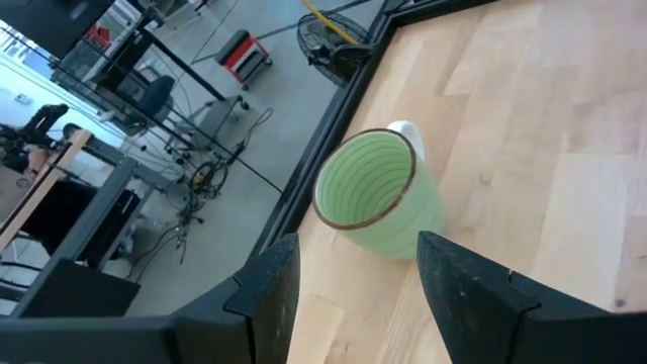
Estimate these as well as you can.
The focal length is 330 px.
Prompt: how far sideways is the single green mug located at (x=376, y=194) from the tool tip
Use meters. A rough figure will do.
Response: It comes to 0.04 meters right.

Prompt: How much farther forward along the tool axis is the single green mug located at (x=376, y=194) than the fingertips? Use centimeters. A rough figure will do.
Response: Estimated 18 centimeters.

